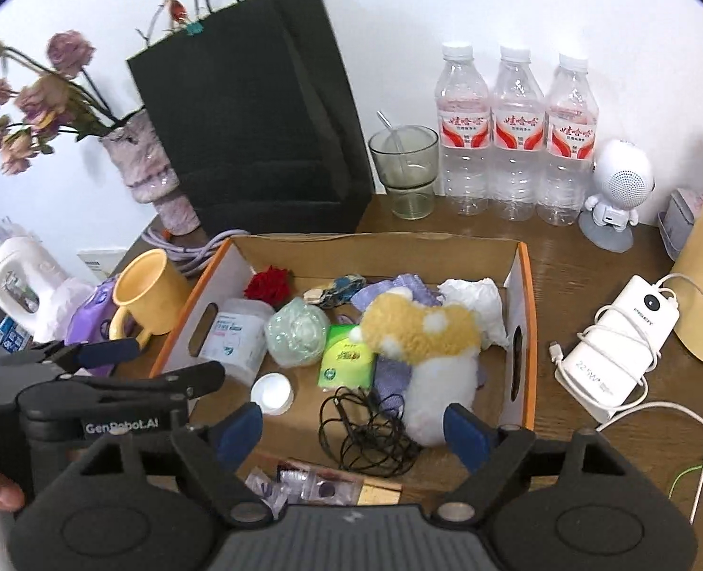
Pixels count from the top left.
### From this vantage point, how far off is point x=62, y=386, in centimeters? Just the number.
13.0

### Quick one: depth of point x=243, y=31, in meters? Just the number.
0.277

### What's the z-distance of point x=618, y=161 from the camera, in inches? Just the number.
11.6

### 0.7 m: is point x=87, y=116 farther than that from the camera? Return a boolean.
False

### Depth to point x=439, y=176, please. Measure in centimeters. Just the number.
43.4

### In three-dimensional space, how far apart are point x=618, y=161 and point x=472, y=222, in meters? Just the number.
0.212

